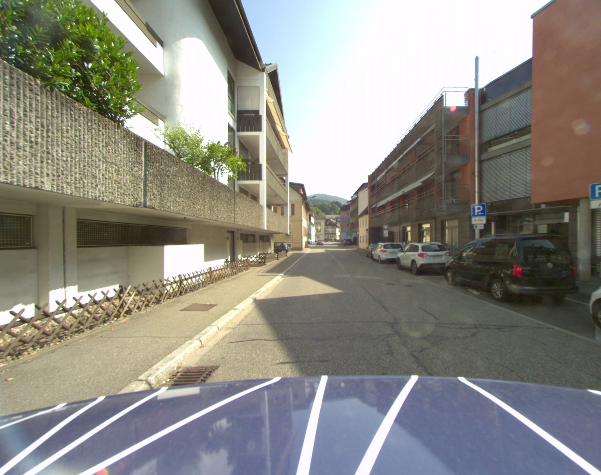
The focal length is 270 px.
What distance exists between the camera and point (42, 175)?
3.67 metres

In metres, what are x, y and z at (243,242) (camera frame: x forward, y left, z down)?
(17.67, 3.54, 0.34)

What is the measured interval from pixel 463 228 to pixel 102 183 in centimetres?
1751

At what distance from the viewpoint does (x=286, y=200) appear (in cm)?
2372

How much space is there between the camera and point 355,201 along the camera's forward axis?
194ft

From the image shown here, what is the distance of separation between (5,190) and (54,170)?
0.65 m

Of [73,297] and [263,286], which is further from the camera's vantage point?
[263,286]

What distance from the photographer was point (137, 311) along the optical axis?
569 centimetres

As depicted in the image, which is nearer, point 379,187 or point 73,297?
point 73,297

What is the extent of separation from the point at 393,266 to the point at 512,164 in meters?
8.72

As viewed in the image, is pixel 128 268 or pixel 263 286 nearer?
pixel 128 268

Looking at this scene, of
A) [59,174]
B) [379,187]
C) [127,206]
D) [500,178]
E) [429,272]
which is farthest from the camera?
[379,187]

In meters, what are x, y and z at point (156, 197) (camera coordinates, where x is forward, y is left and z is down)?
(5.87, 2.94, -0.82)

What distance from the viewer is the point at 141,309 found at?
6383 mm

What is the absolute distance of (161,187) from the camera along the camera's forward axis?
6032 mm

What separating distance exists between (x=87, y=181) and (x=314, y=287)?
23.3 ft

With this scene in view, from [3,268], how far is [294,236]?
35.7 m

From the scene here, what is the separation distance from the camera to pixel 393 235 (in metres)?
36.0

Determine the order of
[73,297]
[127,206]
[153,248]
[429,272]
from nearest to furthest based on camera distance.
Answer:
[127,206], [73,297], [153,248], [429,272]

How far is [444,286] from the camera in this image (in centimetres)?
992

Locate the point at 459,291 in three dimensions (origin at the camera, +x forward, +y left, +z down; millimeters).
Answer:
(8603, -5487, 1838)

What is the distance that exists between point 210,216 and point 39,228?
376 centimetres

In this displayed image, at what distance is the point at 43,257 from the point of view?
17.2 ft
